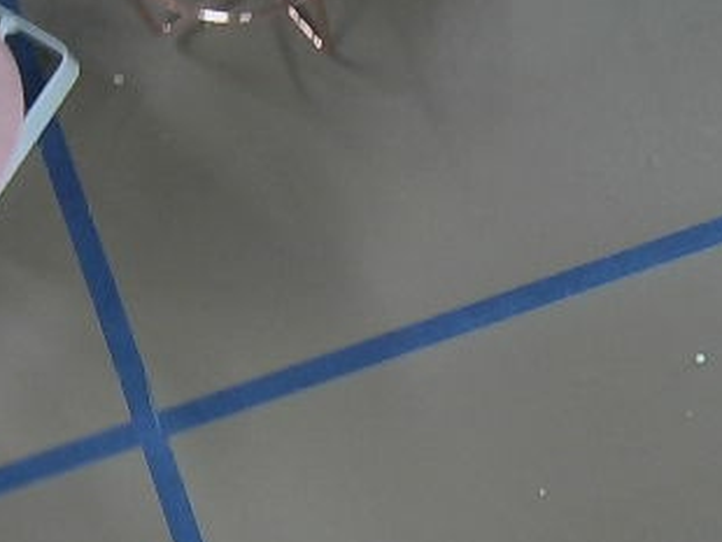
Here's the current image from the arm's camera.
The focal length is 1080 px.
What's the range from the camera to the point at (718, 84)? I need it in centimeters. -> Somewhere near 40.3 centimeters.
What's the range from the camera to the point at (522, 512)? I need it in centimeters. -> Somewhere near 38.1 centimeters.
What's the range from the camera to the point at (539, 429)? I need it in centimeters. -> Somewhere near 38.6 centimeters.
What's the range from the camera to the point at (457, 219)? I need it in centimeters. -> Somewhere near 39.8 centimeters.
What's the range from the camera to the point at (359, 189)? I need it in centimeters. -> Somewhere near 40.1 centimeters.
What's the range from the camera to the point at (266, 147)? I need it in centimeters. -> Somewhere near 40.4 centimeters.
